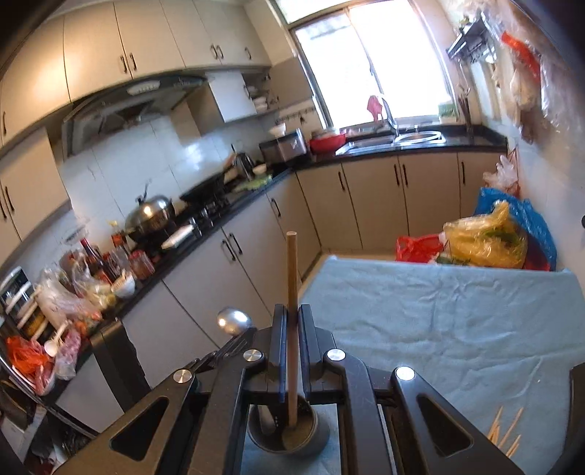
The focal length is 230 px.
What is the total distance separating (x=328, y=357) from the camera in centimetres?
7.6

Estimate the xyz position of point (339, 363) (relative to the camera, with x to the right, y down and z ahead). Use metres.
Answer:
(0.019, 0.040, 0.073)

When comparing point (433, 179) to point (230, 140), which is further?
point (230, 140)

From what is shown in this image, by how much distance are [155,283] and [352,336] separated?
0.760 metres

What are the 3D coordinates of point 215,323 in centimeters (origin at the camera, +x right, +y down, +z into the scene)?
(-35.9, 34.8, 102.8)

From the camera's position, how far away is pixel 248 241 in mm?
1200

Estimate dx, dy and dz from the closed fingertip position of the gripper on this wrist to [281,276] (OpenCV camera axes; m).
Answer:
(-0.044, 0.118, 1.317)

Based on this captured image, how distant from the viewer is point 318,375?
0.073 m

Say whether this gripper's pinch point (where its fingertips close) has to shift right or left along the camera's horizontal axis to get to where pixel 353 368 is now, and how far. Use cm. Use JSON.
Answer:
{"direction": "right", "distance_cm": 2.2}

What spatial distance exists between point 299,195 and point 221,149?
75.6 cm

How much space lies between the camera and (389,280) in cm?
44.2

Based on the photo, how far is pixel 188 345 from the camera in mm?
897

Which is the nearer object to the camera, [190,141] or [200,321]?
[200,321]

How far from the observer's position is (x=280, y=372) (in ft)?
0.242

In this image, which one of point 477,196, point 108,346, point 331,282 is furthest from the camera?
point 477,196

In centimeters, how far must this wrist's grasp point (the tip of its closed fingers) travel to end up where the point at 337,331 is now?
29.5

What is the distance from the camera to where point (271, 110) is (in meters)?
1.738

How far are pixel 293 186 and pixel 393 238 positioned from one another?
789 mm

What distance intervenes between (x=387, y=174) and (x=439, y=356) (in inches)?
46.56

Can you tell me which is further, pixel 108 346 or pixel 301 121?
pixel 301 121

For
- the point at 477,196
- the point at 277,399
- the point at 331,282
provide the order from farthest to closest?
the point at 477,196, the point at 331,282, the point at 277,399

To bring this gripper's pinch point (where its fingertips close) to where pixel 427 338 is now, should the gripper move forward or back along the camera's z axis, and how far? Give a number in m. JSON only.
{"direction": "forward", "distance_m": 0.171}

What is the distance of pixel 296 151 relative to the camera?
141.4 centimetres

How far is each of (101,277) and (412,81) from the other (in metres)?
2.305

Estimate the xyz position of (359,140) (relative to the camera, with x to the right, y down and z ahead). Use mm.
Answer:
(569, -894, 1561)

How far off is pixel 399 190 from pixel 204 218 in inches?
44.75

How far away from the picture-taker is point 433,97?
3.729 feet
